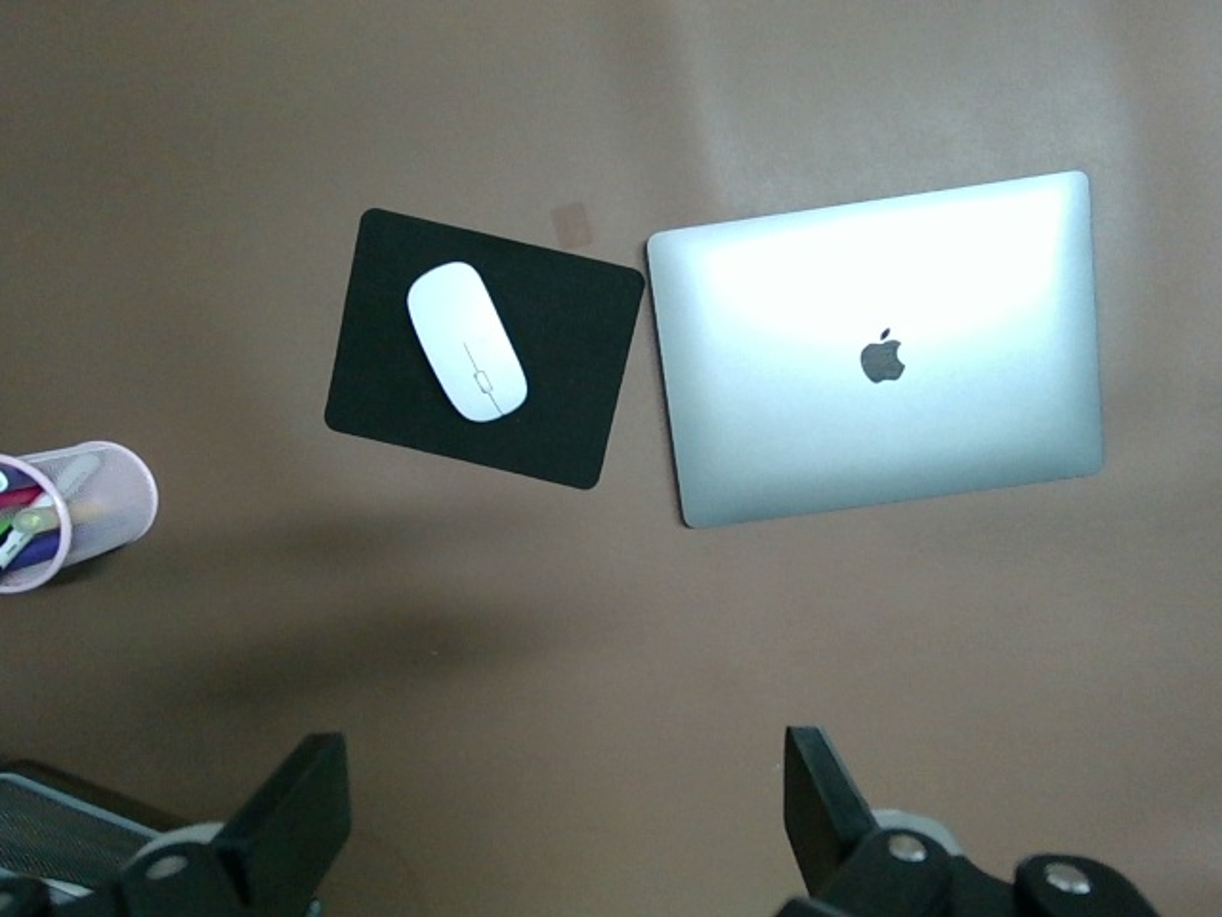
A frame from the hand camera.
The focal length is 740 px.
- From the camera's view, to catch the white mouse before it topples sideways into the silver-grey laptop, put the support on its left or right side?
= right
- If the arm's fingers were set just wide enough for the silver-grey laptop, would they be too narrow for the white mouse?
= no
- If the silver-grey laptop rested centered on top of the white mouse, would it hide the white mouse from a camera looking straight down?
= yes
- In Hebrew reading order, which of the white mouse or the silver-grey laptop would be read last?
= the white mouse
